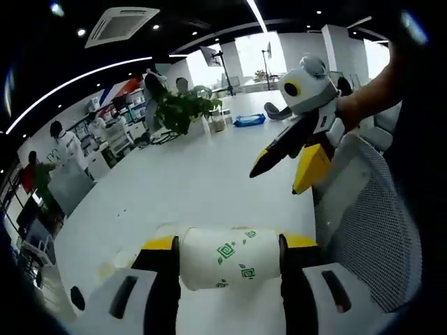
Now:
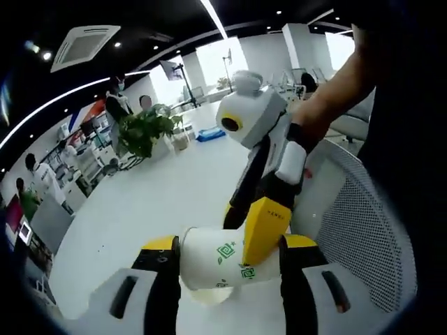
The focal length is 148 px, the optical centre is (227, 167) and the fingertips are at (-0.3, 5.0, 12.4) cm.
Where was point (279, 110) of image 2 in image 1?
[331, 95]
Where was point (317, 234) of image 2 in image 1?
[336, 229]
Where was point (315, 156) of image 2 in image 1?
[345, 149]
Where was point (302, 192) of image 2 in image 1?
[328, 185]
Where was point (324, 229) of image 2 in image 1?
[344, 224]
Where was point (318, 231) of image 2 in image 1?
[337, 226]
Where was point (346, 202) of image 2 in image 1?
[368, 198]
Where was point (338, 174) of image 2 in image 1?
[364, 169]
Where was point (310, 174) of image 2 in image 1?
[337, 170]
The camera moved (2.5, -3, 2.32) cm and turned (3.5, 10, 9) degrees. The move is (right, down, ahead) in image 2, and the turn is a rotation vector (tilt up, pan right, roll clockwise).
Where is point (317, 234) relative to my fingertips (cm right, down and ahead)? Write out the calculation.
In image 1: (336, 229)
Lens distortion: too large to triangulate
Estimated depth ~ 23.5 cm
Right of the camera ~ 18.2 cm
Down from the camera ~ 13.5 cm
Offset = (right, down, depth) - fingertips = (18.2, 13.5, 23.5) - (-0.3, 5.0, 12.4) = (18.5, 8.5, 11.1) cm
Between the fingers? no
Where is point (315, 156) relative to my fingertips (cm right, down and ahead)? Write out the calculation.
In image 1: (345, 149)
Lens distortion: too large to triangulate
Estimated depth ~ 25.3 cm
Right of the camera ~ 17.3 cm
Down from the camera ~ -2.1 cm
Offset = (right, down, depth) - fingertips = (17.3, -2.1, 25.3) - (-0.3, 5.0, 12.4) = (17.6, -7.1, 12.9) cm
Between the fingers? no
